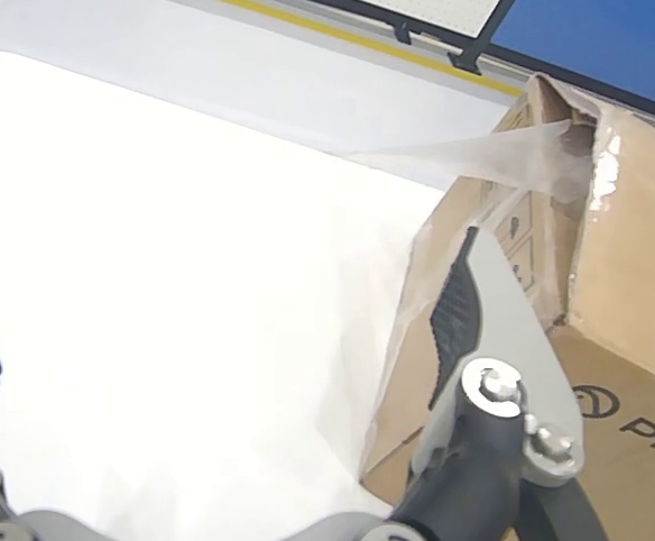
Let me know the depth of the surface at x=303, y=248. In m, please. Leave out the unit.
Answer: 0.42
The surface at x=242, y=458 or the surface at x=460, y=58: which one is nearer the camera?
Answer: surface at x=242, y=458
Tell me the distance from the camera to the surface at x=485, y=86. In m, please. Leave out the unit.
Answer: 2.46
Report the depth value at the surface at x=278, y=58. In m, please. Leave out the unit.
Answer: 1.96
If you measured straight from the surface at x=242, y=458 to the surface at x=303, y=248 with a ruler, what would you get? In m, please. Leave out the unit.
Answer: 0.17
